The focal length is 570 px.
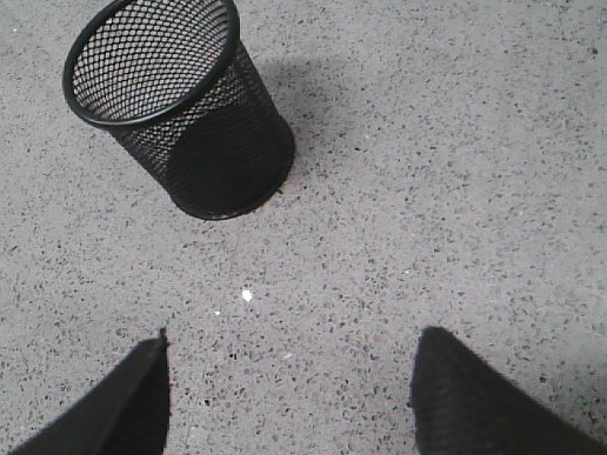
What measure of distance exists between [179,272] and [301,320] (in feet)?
0.26

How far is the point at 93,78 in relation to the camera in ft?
0.94

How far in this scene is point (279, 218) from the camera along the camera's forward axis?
31.7 cm

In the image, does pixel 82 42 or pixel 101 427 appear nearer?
pixel 101 427

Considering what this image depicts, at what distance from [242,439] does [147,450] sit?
0.18 metres

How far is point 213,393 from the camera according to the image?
0.28 metres

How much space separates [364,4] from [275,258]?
18.4cm

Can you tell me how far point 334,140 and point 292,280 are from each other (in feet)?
0.29

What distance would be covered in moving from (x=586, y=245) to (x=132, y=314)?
0.23 meters

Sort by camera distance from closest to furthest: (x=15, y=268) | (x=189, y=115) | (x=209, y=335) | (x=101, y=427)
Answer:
1. (x=101, y=427)
2. (x=189, y=115)
3. (x=209, y=335)
4. (x=15, y=268)

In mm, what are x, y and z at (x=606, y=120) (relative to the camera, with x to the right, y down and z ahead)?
(149, -53, 288)

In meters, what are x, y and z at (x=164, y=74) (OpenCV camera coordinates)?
(-0.079, -0.086, 0.323)

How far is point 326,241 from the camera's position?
0.991 ft

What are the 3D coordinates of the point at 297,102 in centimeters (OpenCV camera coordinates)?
(-0.4, -7.7, 35.2)

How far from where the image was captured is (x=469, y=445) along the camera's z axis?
87mm

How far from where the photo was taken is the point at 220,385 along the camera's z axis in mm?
283

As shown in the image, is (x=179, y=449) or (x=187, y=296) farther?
(x=187, y=296)

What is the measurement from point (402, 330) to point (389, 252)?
0.04 meters

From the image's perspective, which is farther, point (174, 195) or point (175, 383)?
point (174, 195)

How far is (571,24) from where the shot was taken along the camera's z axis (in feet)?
1.05

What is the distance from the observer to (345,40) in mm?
365

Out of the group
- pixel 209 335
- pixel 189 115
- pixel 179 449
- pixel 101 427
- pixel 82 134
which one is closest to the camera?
pixel 101 427

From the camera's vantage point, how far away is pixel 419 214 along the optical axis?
0.964 feet
